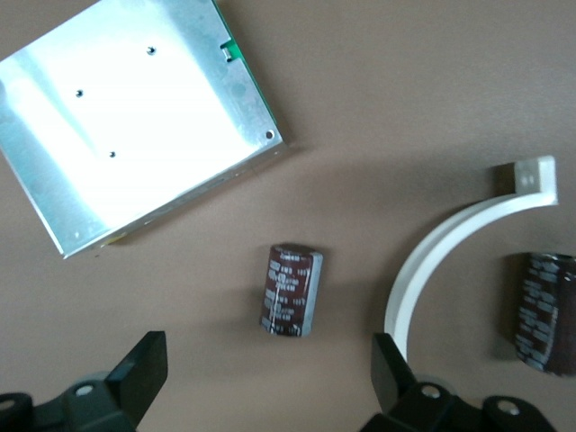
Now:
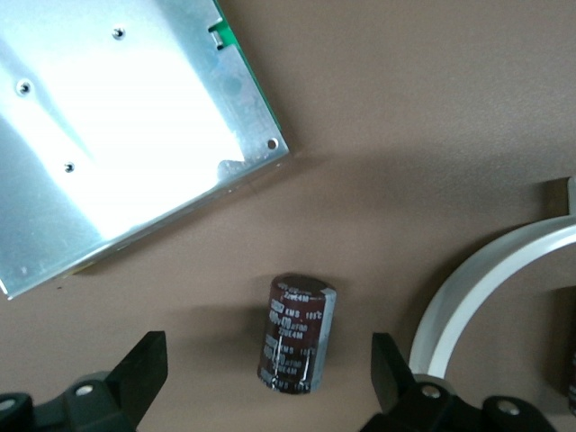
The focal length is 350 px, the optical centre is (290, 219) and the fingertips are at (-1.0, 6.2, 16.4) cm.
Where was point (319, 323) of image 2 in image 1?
[308, 279]
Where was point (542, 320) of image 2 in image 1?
[494, 282]
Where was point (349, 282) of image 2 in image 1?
[334, 250]
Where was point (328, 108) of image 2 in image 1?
[317, 106]
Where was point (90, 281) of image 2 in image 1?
[122, 250]
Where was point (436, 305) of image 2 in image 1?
[405, 269]
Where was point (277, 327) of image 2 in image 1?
[274, 282]
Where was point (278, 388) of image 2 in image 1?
[275, 331]
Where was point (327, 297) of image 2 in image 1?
[314, 258]
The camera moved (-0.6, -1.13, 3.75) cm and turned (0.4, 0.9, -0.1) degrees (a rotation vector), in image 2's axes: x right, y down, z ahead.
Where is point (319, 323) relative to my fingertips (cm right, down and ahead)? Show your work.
Same point in image 1: (308, 279)
Lens distortion: small
Without the rotation = (308, 279) rotated by (-0.4, -0.9, 0.1) degrees = (302, 282)
Shift in y = 282 - 323 = -41 px
Pixels from centre = 282 - 219 = 63 px
Depth = (focal length * move down - pixels from centre * move ahead) / shift = (350 * (-1.13) - 63 * 3.75) / (-41) = (-395.5 - 236.25) / (-41) = -631.75 / (-41) = 15.4 cm
Right of the camera = (x - centre x) * depth / focal length = (319 - 290) * 15.4 / 350 = 1.3 cm
Down from the camera = (y - centre y) * depth / focal length = (323 - 219) * 15.4 / 350 = 4.6 cm
From the fingertips = (right, down, depth) - fingertips = (1.3, 4.6, 15.4) - (-1.0, 6.2, 16.4) = (2.3, -1.6, -1.0) cm
Between the fingers? maybe
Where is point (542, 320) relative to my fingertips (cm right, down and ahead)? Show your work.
Same point in image 1: (494, 282)
Lens distortion: small
Without the rotation = (494, 282) rotated by (-0.4, -0.9, 0.1) degrees = (487, 284)
Shift in x = 487 - 542 = -55 px
Pixels from centre = 487 - 290 = 197 px
Depth = (focal length * move right - pixels from centre * move ahead) / shift = (350 * (-0.6) - 197 * 3.75) / (-55) = (-210 - 738.75) / (-55) = -948.75 / (-55) = 17.2 cm
Right of the camera ~ 12.5 cm
Down from the camera ~ 5.1 cm
From the fingertips = (right, down, depth) - fingertips = (12.5, 5.1, 17.2) - (-1.0, 6.2, 16.4) = (13.5, -1.1, 0.8) cm
Between the fingers? no
